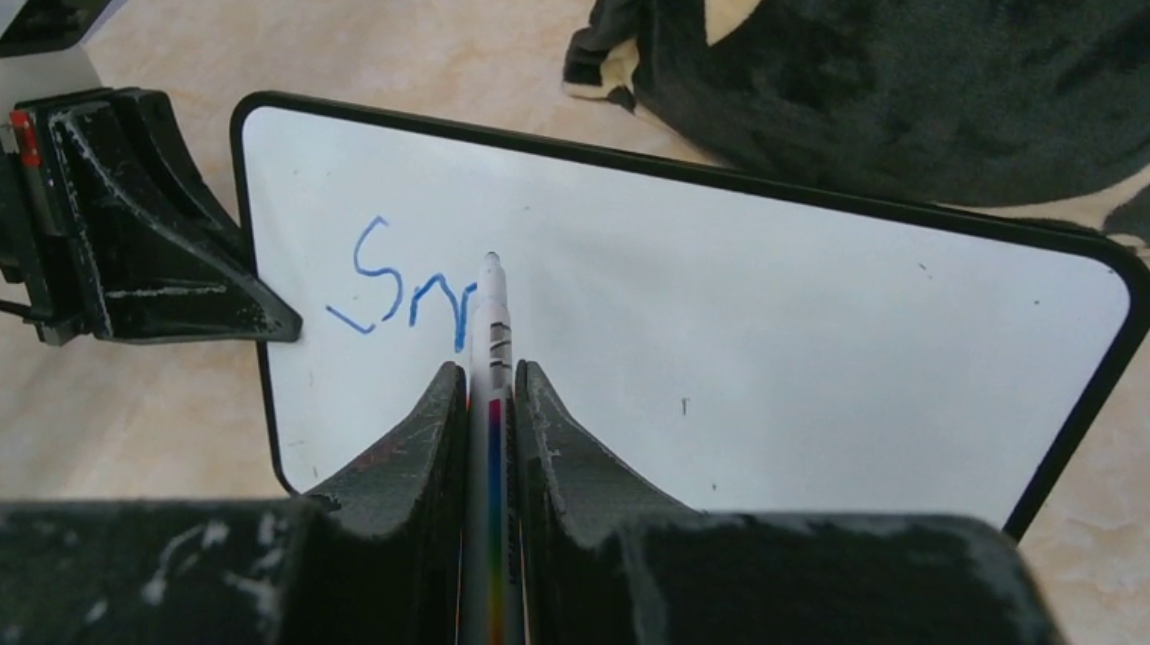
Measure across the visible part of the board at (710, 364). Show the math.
Actual size ~ 28.6 cm
Endpoints: (275, 290), (1085, 429)
Size in the image = sqrt((1085 - 275)**2 + (429 - 290)**2) = 822 px
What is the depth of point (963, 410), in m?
0.193
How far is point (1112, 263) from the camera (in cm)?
17.0
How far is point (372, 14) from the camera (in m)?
0.556
